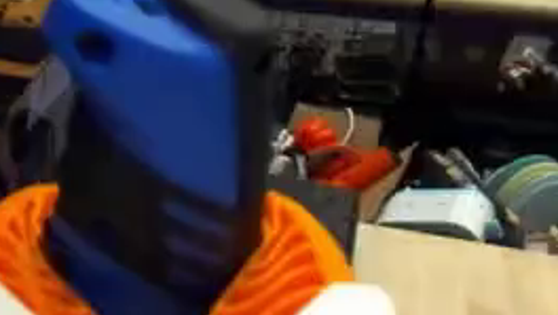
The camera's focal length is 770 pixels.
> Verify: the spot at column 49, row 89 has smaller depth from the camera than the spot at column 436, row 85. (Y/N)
Y
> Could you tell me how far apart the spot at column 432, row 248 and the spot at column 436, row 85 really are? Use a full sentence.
The distance of the spot at column 432, row 248 from the spot at column 436, row 85 is about 189.2 cm.
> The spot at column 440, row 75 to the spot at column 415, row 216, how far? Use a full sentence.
Going straight from the spot at column 440, row 75 to the spot at column 415, row 216 covers 193.4 cm.
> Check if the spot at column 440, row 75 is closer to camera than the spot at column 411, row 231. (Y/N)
N
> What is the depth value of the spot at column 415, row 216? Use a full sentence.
The spot at column 415, row 216 sits 103.9 cm from the camera.
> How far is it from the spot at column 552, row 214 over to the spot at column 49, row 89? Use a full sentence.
A straight line from the spot at column 552, row 214 to the spot at column 49, row 89 would be 76.2 cm long.
